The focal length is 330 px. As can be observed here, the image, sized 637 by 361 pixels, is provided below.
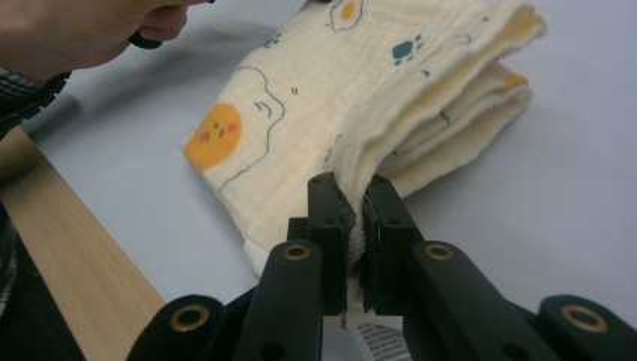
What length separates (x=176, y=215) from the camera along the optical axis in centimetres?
18.2

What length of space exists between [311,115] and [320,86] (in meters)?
0.02

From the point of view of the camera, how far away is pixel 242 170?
146mm

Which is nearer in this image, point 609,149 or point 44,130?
point 609,149

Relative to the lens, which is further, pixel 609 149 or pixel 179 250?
pixel 179 250

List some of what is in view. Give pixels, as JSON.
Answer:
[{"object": "small white care label", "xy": [380, 339]}]

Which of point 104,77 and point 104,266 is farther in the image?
point 104,77

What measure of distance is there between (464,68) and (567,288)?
0.285ft

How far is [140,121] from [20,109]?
0.08m

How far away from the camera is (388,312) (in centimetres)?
7.8

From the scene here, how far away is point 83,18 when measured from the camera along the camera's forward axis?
0.607ft

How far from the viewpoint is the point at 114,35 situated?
7.62 inches

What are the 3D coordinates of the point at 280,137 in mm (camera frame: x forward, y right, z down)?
(147, -17, -19)

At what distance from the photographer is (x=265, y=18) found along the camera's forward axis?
10.20 inches

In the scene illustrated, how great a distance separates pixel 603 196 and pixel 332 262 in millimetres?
121

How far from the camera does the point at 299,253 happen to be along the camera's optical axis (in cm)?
7.1

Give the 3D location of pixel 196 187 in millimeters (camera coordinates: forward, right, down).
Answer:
(189, -71, 4)

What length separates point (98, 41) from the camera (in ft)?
0.64
